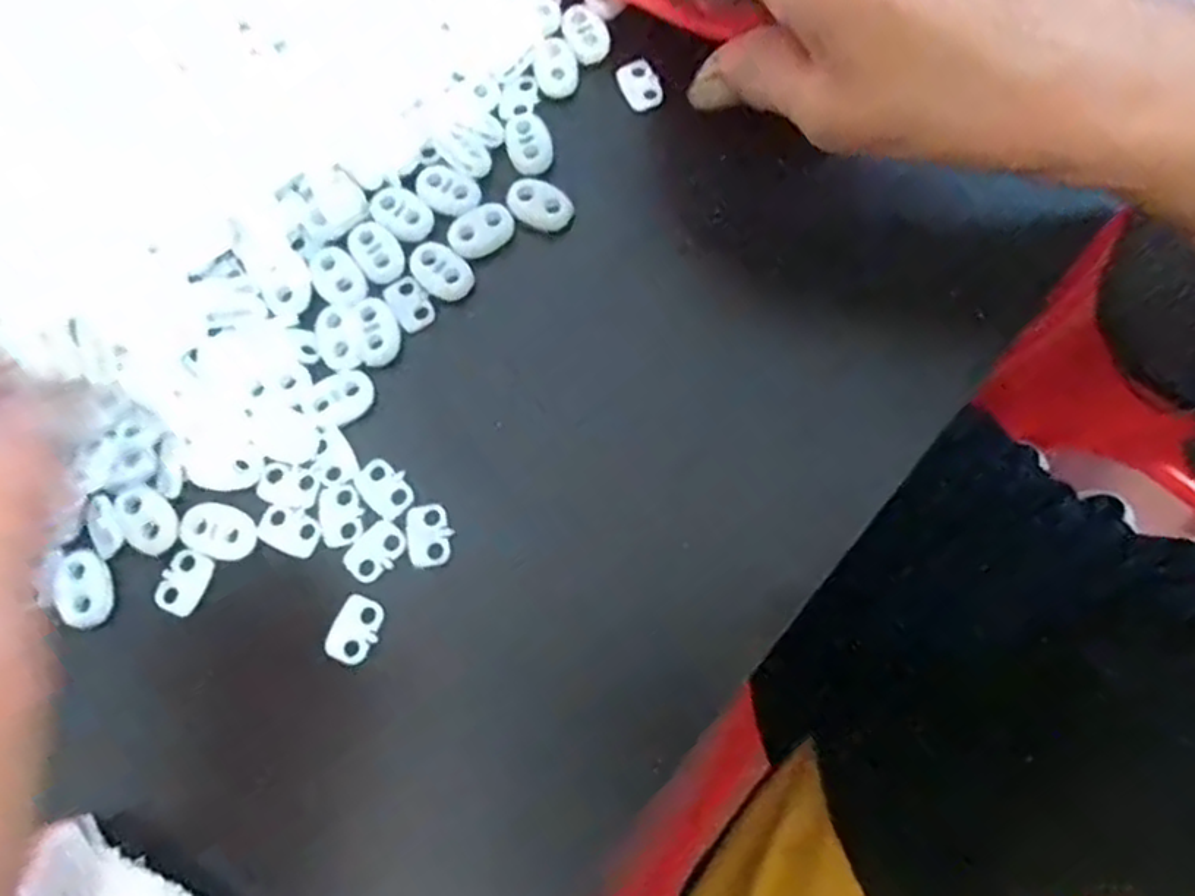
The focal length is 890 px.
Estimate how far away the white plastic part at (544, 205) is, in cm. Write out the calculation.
Edge pixels: (508, 189), (571, 222)
Real size ≈ 2.4 cm
Size in the image = √((571 - 508)² + (222 - 189)²) = 71 px
Distance from the camera = focal length × real size / size in the image = 890 × 2.4 / 71 = 30.1 cm
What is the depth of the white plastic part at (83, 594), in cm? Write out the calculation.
Edge pixels: (83, 549), (83, 630)
Real size ≈ 2.4 cm
Size in the image = 630 - 549 = 81 px
Distance from the camera = focal length × real size / size in the image = 890 × 2.4 / 81 = 26.4 cm
